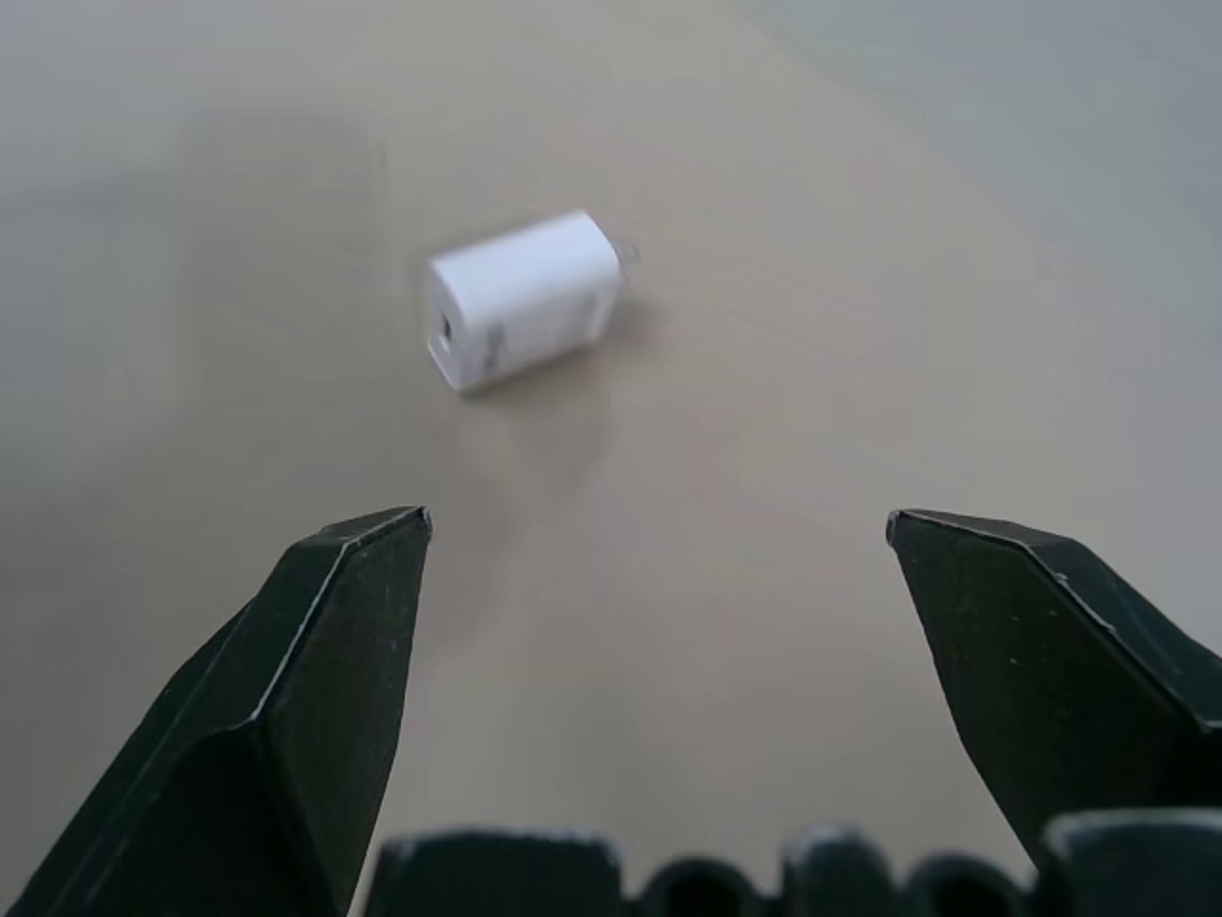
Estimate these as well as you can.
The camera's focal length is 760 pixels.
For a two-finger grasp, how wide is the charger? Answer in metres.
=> 0.040 m wide.
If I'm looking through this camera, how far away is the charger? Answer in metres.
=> 0.196 m, roughly.
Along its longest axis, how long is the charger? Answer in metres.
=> I'd say 0.057 m.
